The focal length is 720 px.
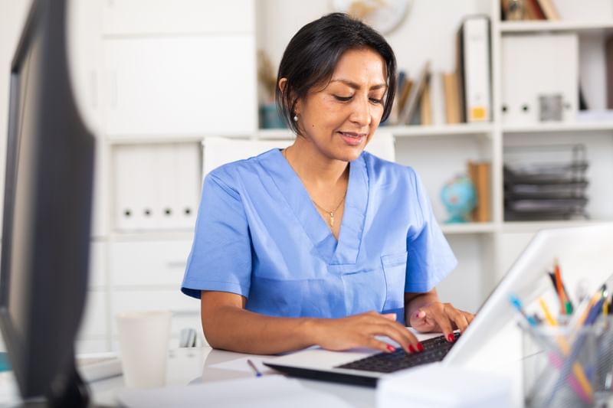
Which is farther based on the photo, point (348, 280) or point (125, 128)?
point (125, 128)

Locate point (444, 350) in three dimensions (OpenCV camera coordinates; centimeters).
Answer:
(19, 20, 97)

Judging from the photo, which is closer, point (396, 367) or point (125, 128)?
point (396, 367)

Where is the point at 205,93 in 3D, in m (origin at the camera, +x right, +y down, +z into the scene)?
(-0.38, -0.41, 2.69)

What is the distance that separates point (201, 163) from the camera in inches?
109

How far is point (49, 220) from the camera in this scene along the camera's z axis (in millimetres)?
426

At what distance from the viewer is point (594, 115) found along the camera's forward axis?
8.86 feet

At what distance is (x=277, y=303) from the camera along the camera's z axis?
134 centimetres

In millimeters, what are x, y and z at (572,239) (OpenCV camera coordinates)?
(278, 37, 750)

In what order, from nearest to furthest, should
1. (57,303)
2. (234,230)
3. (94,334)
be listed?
(57,303), (234,230), (94,334)

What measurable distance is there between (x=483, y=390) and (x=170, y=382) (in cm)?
46

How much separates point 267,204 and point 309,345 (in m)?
0.43

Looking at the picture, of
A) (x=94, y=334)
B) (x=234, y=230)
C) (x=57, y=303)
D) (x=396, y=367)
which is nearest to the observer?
(x=57, y=303)

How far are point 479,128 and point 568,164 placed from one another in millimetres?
404

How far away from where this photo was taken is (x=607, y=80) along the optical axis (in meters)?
2.87

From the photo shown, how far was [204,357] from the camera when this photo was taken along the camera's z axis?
3.50ft

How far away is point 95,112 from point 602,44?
2.02 metres

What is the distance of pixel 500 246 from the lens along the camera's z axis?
8.79 ft

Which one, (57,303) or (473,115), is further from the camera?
(473,115)

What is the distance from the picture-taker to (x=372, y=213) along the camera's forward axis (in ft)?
4.74

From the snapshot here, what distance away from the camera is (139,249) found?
2.67 m

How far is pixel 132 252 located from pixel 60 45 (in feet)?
7.64

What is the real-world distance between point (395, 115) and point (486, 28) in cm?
46
